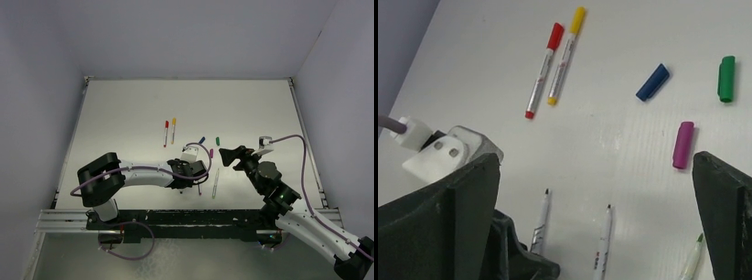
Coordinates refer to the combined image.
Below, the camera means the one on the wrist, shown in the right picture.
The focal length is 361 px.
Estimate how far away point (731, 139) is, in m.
0.298
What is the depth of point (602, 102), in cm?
39.9
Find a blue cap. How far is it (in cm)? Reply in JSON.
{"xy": [652, 82], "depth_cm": 36.0}
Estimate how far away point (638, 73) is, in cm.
38.7
